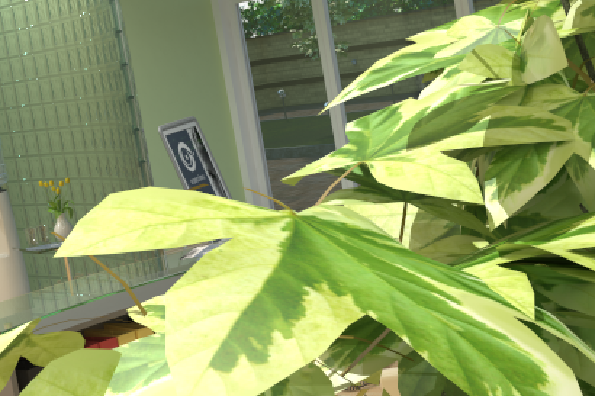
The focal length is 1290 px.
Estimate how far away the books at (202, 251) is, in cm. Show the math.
Opposite edges: (184, 261), (220, 238)
Physical size ≈ 14.6 cm
Size in pixels = √((220 − 184)² + (261 − 238)²) = 43 px
Depth = focal length × physical size ÷ size in pixels = 1290 × 14.6 ÷ 43 = 438.0 cm
